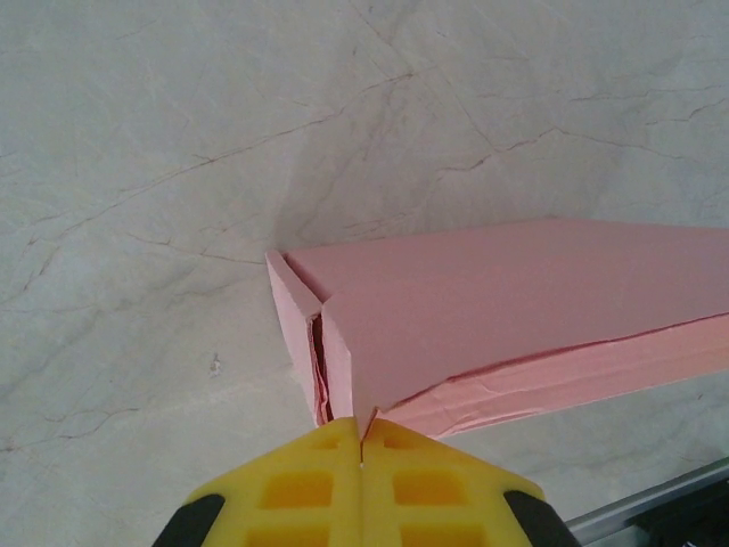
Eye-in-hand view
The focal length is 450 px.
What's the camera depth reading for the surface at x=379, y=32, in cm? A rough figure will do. roughly 19 centimeters
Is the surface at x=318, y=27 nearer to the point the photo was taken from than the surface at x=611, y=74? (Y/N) Y
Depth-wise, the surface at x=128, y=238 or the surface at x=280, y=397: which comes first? the surface at x=128, y=238
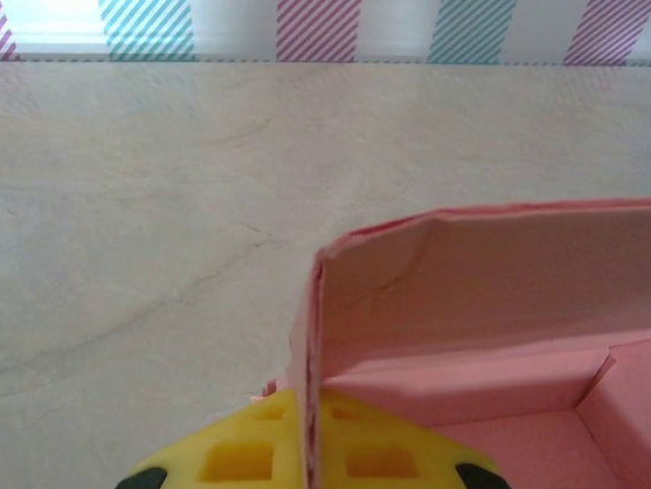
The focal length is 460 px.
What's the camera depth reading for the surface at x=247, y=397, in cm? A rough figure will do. roughly 21 centimeters
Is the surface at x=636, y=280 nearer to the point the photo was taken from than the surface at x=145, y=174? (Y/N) Y
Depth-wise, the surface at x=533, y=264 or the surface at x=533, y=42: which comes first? the surface at x=533, y=264
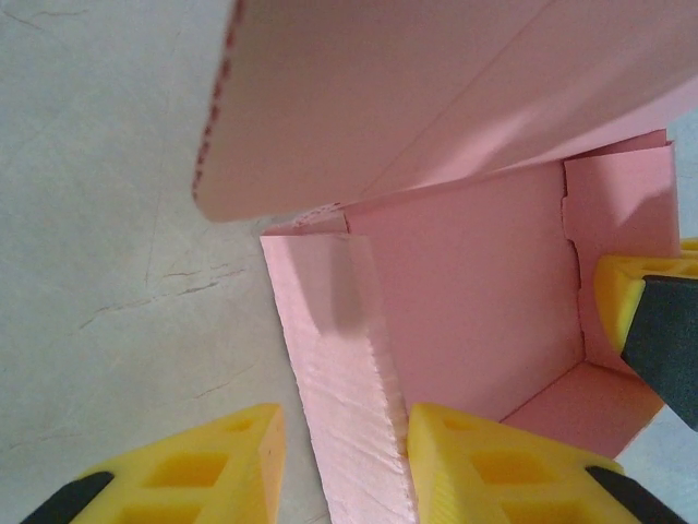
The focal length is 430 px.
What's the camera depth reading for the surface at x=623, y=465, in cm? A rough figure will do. roughly 24 centimeters
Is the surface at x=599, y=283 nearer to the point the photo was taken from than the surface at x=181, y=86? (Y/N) N
